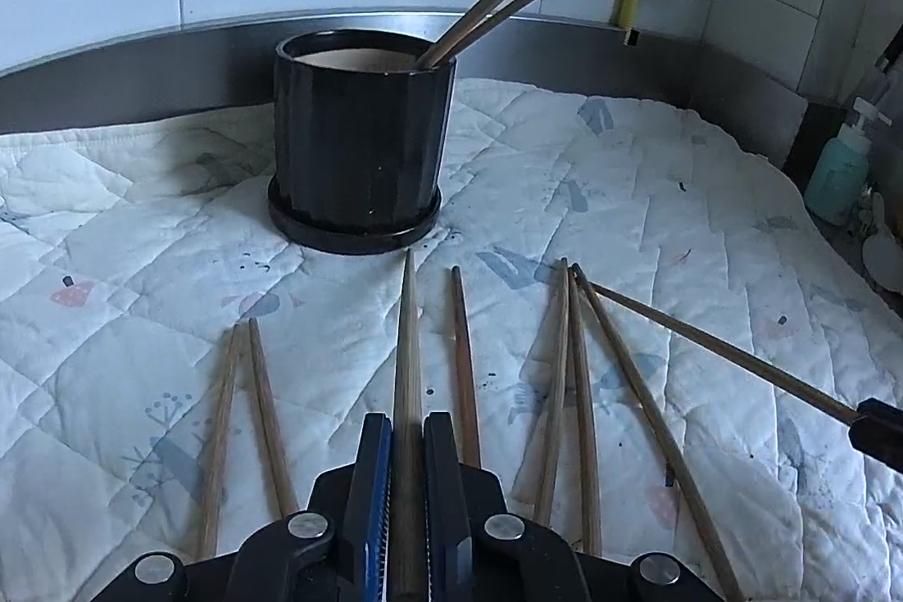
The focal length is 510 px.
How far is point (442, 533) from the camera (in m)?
0.079
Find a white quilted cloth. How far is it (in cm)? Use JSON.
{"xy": [57, 346], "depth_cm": 21.4}
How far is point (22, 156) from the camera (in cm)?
25.4
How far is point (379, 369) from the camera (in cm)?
23.1
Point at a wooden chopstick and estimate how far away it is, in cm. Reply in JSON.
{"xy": [467, 405], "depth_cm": 21.7}
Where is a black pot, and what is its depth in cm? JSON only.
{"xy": [358, 119], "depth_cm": 24.7}
